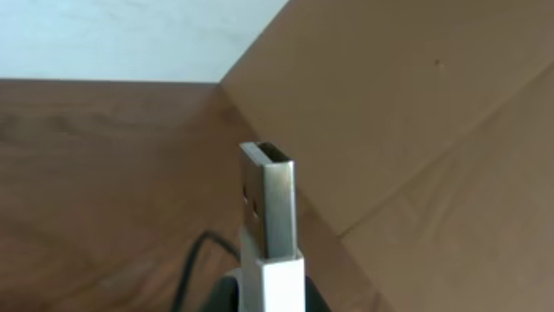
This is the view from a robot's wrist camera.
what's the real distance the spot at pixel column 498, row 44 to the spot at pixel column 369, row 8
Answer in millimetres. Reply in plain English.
Straight-line distance, the spot at pixel column 498, row 44 to the spot at pixel column 369, row 8: 231 mm.
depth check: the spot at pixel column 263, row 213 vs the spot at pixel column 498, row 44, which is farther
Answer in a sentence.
Between the spot at pixel column 263, row 213 and the spot at pixel column 498, row 44, the object deeper in the scene is the spot at pixel column 498, row 44.
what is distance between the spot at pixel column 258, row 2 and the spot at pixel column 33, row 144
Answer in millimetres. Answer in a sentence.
The segment joining the spot at pixel column 258, row 2 and the spot at pixel column 33, row 144 has a length of 488 mm.
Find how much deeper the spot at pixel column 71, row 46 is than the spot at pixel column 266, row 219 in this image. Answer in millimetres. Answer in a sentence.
The spot at pixel column 71, row 46 sits deeper in the scene than the spot at pixel column 266, row 219, by 617 mm.
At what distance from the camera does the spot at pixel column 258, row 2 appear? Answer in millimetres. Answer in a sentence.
Looking through the camera, the spot at pixel column 258, row 2 is about 928 mm away.
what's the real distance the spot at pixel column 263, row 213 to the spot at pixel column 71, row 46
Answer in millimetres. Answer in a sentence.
The spot at pixel column 71, row 46 lies at a distance from the spot at pixel column 263, row 213 of about 696 mm.
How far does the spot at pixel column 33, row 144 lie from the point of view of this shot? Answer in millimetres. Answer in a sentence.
From where the picture was taken, the spot at pixel column 33, row 144 is about 618 mm away.
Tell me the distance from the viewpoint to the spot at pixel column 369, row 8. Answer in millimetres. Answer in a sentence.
The photo places the spot at pixel column 369, row 8 at a depth of 925 mm.
